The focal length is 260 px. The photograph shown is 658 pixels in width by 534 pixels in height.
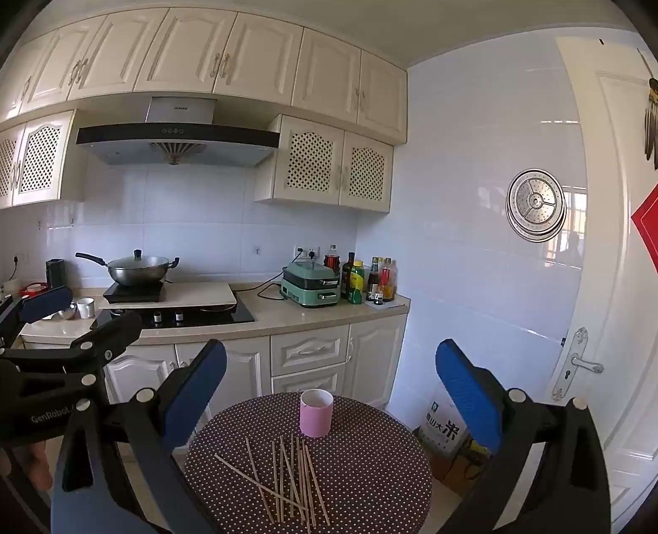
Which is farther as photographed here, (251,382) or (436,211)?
(436,211)

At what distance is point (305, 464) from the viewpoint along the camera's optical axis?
1.463 feet

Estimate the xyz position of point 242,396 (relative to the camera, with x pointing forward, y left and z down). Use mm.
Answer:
(1000, 385, 574)

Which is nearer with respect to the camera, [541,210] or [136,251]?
[541,210]

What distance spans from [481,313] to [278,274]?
1169 millimetres

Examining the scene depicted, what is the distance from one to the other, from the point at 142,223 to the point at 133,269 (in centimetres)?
41.5

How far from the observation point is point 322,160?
1268mm

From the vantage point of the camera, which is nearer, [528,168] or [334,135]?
[528,168]

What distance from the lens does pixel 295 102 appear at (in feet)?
3.310

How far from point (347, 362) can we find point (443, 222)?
2.861 ft

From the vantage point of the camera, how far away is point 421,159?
131.0 cm

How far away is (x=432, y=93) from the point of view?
3.812 feet

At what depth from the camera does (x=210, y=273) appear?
1368 mm

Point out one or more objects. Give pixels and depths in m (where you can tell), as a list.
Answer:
- rice bag (447, 427): 0.944 m
- white door (617, 330)

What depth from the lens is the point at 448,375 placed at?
0.105 metres

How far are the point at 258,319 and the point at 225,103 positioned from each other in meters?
0.990

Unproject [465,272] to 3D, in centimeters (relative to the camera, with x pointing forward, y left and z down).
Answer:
(111.2, -64.8, 2.4)

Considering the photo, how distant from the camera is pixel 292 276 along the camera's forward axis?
135.4cm
